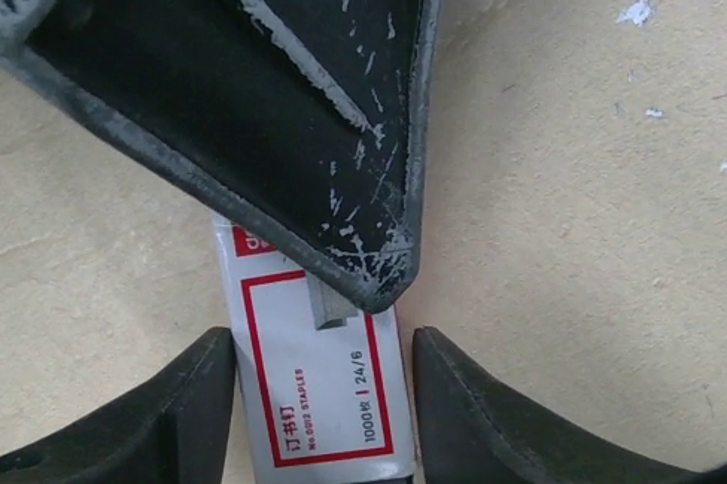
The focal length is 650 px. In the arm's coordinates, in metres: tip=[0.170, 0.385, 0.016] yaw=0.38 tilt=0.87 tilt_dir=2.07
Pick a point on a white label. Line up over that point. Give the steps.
White label: at (319, 383)
Going straight down, the gripper lands at: (322, 340)
Error right in the image ≈ 0.001 m
Error up in the image ≈ -0.009 m
Image right, in the arm's axes = (cos(yaw), sin(yaw)) = (cos(0.38), sin(0.38)) = (0.929, 0.371)
Image up, in the arm's axes = (-sin(yaw), cos(yaw)) = (-0.371, 0.929)
Move = error right × image right + error up × image up = 0.001 × (0.929, 0.371) + (-0.009) × (-0.371, 0.929) = (0.004, -0.008) m
Goal = tip + move = (0.170, 0.385) + (0.004, -0.008) = (0.174, 0.377) m
Distance to move = √(0.004² + (-0.008)²) = 0.009 m
Lined up before the move (within 0.02 m)? 0.009 < 0.02, so yes
